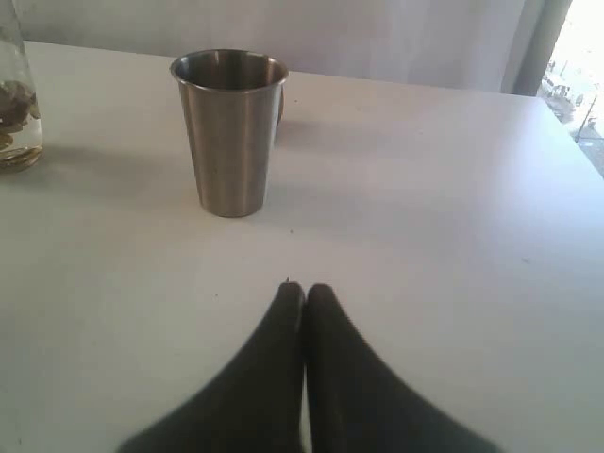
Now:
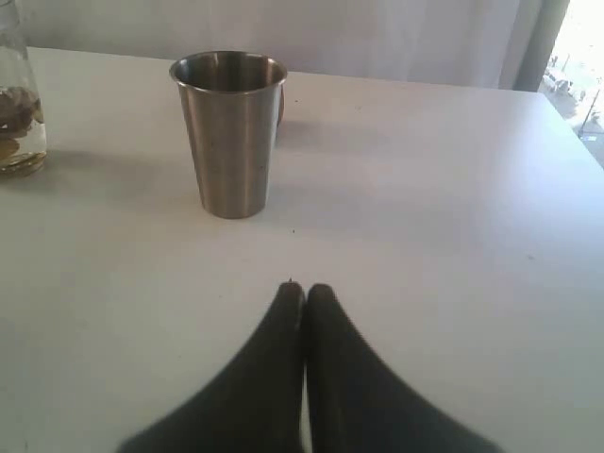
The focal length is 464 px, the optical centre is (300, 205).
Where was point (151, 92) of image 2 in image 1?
[150, 88]
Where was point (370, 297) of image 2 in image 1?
[367, 299]
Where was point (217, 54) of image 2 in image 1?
[218, 52]
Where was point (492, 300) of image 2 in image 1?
[489, 304]
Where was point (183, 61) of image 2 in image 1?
[184, 59]
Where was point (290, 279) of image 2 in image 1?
[287, 279]
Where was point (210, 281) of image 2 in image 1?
[208, 280]
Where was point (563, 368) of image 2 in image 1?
[560, 373]
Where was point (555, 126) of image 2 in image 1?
[553, 131]
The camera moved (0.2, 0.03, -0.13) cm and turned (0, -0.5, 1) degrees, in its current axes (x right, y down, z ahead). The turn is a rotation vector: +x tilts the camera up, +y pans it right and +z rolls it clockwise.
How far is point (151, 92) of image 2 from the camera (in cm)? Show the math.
In image 1: (150, 88)
Lens distortion: small
Without the rotation = (150, 88) rotated by (0, 0.5, -1) degrees = (152, 91)
Shift in x = 152 - 151 = 1 px, too small to triangulate
Depth by eye ~ 63.6 cm
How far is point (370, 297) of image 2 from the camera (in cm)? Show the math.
In image 1: (367, 299)
Lens distortion: small
Without the rotation = (367, 299) rotated by (0, 0.5, -1) degrees = (373, 298)
Shift in x = 373 - 370 = 3 px, too small to triangulate
Depth by eye ~ 33.7 cm
